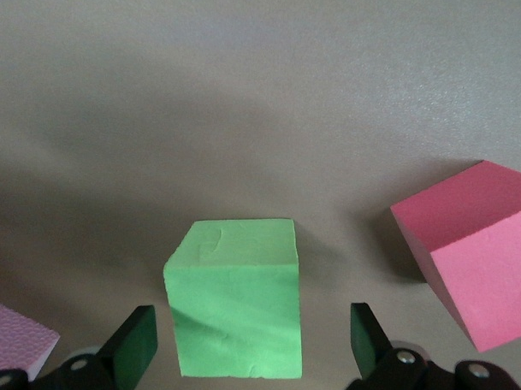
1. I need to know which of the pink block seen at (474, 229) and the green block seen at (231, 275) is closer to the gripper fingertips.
The green block
